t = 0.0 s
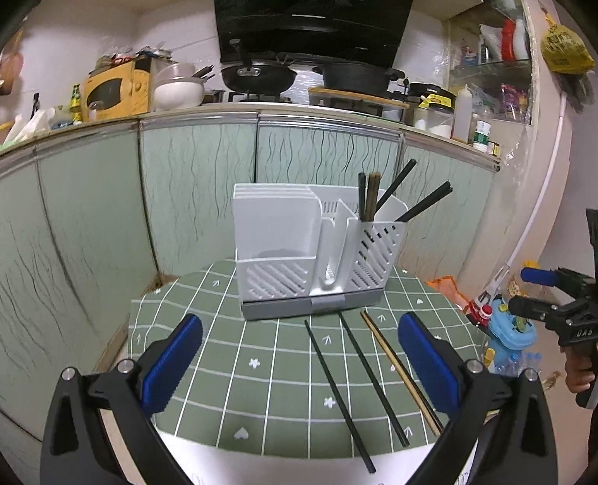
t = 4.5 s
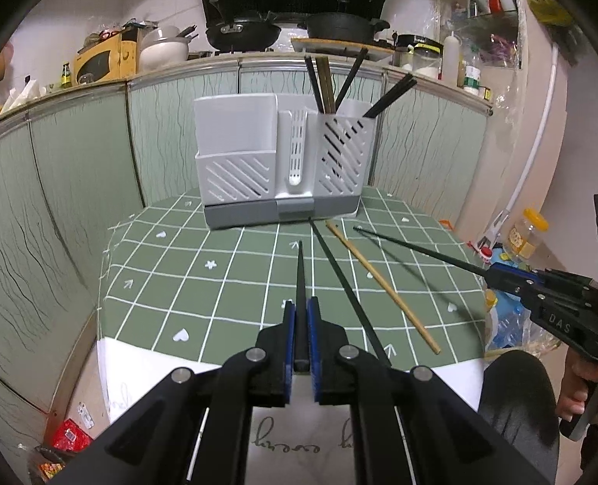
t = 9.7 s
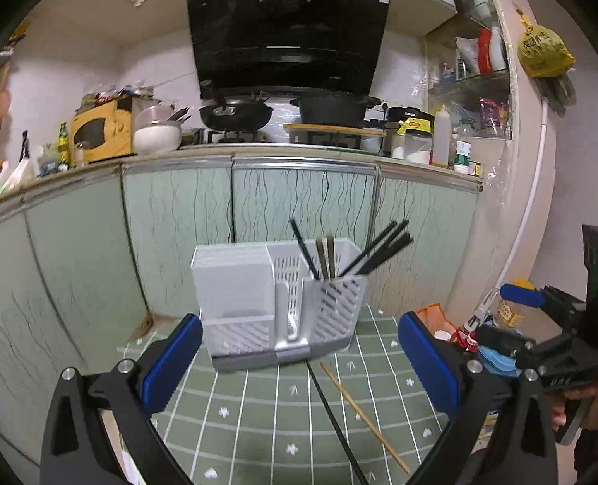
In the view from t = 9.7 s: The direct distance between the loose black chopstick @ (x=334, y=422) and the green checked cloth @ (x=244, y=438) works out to 125 mm.
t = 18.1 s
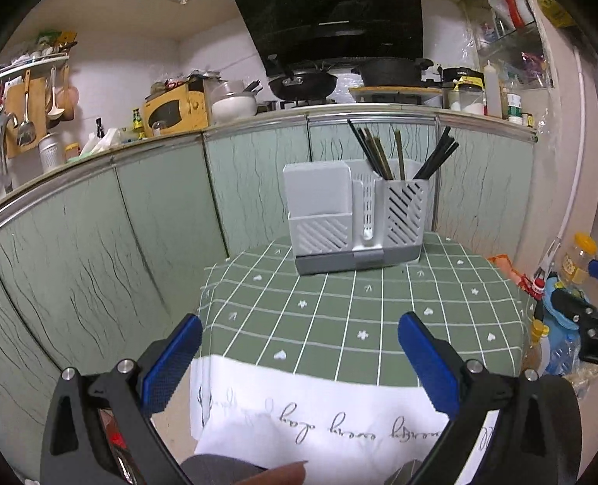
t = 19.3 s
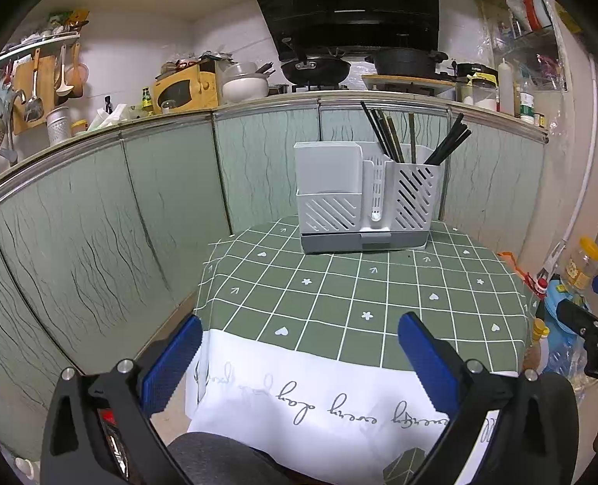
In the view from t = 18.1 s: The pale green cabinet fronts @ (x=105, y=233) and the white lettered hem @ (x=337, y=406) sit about 686 mm from each other.
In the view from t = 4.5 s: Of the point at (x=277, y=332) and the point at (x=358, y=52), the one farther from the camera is the point at (x=358, y=52).
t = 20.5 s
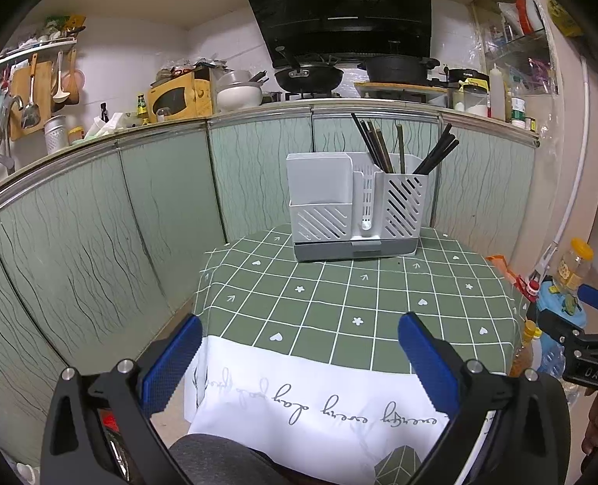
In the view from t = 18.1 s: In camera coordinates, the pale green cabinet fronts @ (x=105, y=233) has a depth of 505 mm.
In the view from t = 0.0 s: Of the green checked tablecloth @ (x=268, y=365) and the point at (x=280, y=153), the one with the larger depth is the point at (x=280, y=153).
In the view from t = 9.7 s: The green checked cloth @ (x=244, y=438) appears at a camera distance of 224 mm.
